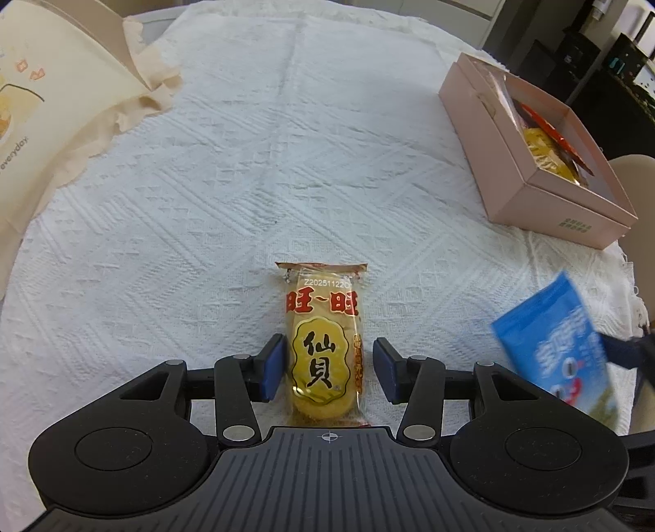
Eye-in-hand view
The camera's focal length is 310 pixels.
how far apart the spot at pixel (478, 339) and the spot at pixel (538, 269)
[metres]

approx 0.100 m

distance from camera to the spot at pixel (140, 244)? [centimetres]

17.3 cm or so.

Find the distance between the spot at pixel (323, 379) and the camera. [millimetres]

Depth: 129 mm.

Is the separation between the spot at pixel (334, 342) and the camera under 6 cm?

No

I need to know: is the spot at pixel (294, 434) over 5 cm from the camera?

Yes

